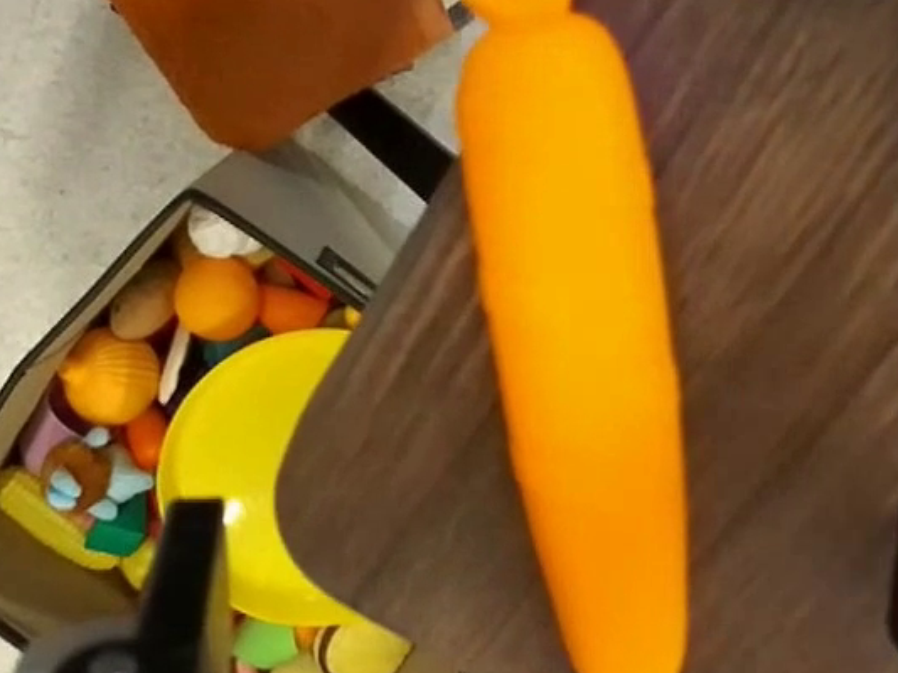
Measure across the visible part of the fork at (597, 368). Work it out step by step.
True size ~ 2.2 cm
Edge pixels: (497, 383), (674, 358)
Apparent size = sqrt((674 - 497)**2 + (383 - 358)**2) = 179 px
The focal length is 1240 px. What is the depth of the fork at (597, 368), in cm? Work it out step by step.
Depth = focal length * true size / apparent size = 1240 * 2.2 / 179 = 15.2 cm
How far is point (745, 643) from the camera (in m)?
0.173
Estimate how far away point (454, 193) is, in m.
0.160
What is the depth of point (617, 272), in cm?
14.4
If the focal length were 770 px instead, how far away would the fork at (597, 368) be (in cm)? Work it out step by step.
Depth = focal length * true size / apparent size = 770 * 2.2 / 179 = 9.5 cm
